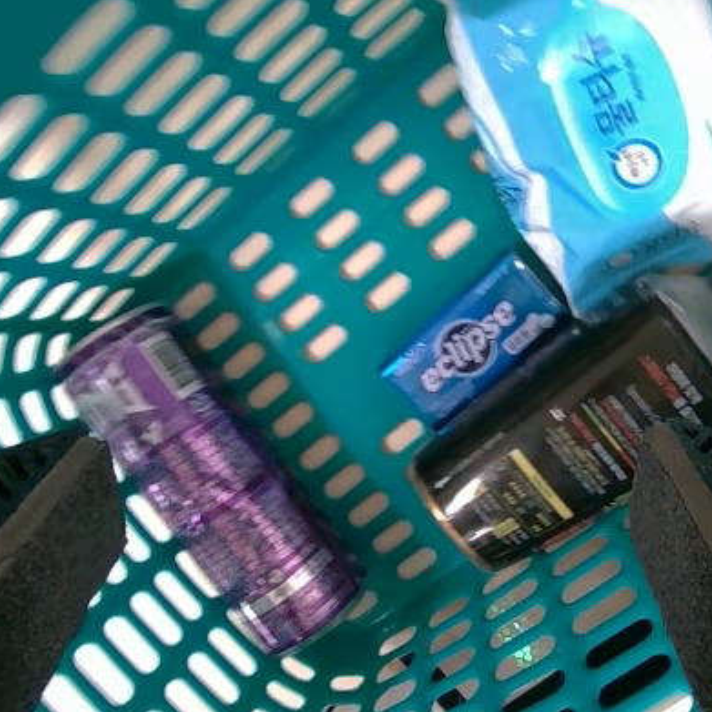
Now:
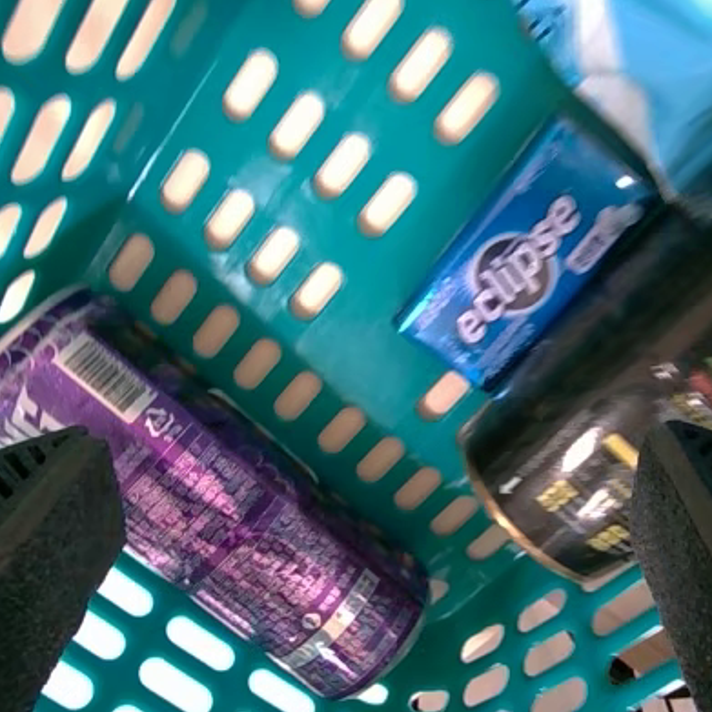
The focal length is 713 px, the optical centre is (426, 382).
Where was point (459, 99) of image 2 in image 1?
[448, 232]
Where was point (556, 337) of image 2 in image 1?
[488, 393]
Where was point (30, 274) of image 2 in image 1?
[130, 290]
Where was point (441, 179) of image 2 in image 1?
[428, 281]
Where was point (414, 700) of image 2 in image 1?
[335, 681]
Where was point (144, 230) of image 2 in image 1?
[211, 279]
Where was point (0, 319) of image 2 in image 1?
[95, 318]
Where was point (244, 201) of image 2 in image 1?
[288, 272]
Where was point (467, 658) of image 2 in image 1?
[383, 652]
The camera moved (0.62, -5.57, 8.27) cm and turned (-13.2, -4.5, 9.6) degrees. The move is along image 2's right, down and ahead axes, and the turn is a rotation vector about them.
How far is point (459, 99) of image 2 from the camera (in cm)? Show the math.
Same point in image 1: (448, 232)
Lens distortion: small
Without the rotation = (448, 232) rotated by (13.2, 4.5, -9.6) degrees = (466, 41)
Parallax in y = 41 - 99 = -58 px
Pixels from centre = 41 - 382 = -341 px
Depth = (focal length · move down - pixels from centre · move ahead) / parallax = (713 · (-5.57) - (-341) · 8.27) / (-58) = (-3971.41 - (-2820.07)) / (-58) = -1151.34 / (-58) = 19.9 cm
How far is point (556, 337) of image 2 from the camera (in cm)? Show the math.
Same point in image 1: (488, 393)
Lens distortion: small
Without the rotation = (488, 393) rotated by (13.2, 4.5, -9.6) degrees = (534, 210)
Parallax in y = 210 - 337 = -127 px
Pixels from centre = 210 - 382 = -172 px
Depth = (focal length · move down - pixels from centre · move ahead) / parallax = (713 · (-5.57) - (-172) · 8.27) / (-127) = (-3971.41 - (-1422.44)) / (-127) = -2548.97 / (-127) = 20.1 cm
